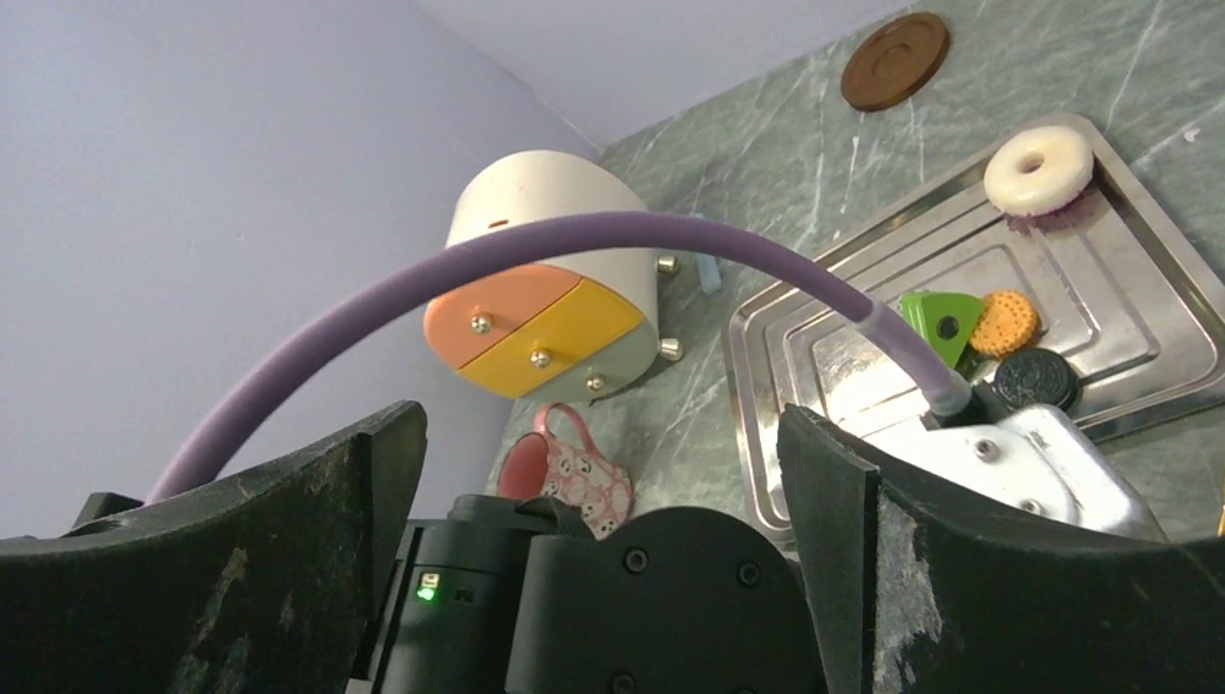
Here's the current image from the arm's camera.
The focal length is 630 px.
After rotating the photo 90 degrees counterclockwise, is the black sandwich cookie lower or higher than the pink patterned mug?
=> Higher.
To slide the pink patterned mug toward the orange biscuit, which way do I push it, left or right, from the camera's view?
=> Right.
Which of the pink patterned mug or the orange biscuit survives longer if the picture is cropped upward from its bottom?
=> The orange biscuit.
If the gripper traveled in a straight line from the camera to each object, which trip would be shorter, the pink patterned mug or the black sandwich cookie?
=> The black sandwich cookie.
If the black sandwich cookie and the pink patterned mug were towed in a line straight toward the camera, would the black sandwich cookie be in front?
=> Yes.
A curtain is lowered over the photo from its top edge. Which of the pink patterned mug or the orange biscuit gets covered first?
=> The orange biscuit.
